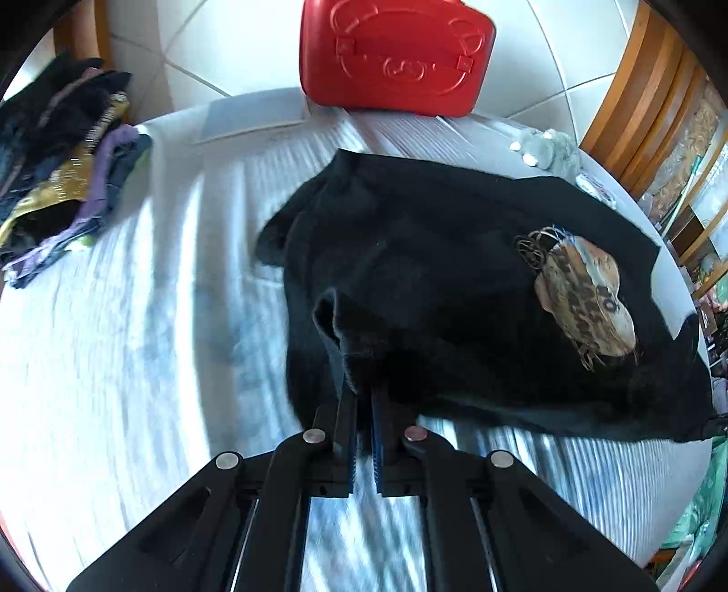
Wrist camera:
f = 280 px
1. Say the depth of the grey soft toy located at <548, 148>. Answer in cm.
Around 34.1cm
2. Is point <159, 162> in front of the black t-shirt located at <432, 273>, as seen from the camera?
No
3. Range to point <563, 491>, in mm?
Around 133mm
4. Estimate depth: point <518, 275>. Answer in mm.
Around 182mm
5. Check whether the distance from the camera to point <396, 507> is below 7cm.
No
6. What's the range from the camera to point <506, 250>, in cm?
Around 19.6cm
